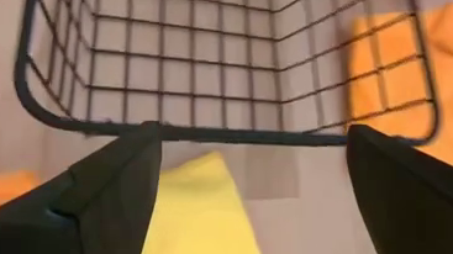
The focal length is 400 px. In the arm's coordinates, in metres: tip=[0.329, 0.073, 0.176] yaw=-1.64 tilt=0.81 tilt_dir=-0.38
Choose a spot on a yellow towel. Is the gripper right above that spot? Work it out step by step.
Yellow towel: at (200, 253)
Where the gripper would land: (152, 196)
Offset right in the picture ≈ 0.030 m
Offset up in the picture ≈ -0.035 m
Picture right, in the arm's axes = (cos(yaw), sin(yaw)) = (cos(-1.64), sin(-1.64)) = (-0.069, -0.998)
Picture up, in the arm's axes = (-sin(yaw), cos(yaw)) = (0.998, -0.069)
Move = offset right × picture right + offset up × picture up = 0.030 × (-0.069, -0.998) + (-0.035) × (0.998, -0.069) = (-0.037, -0.028) m
Goal = tip + move = (0.329, 0.073) + (-0.037, -0.028) = (0.292, 0.045) m
Length of the move = √((-0.037)² + (-0.028)²) = 0.046 m
Lined up (within 0.02 m)? 0.046 ≥ 0.02, so no
